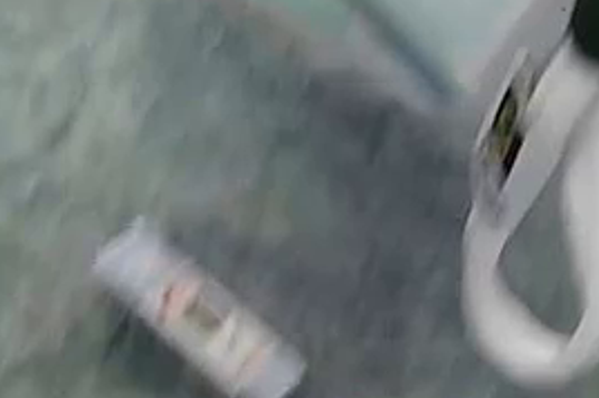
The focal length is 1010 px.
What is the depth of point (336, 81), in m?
0.334
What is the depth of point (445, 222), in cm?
31.7
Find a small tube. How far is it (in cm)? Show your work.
Location: (200, 316)
Edge pixels: (109, 240), (287, 397)
Apparent size = sqrt((287 - 109)**2 + (397 - 240)**2) = 237 px
True size ~ 6.5 cm
Depth = focal length * true size / apparent size = 1010 * 6.5 / 237 = 27.7 cm
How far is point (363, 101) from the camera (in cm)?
33.2
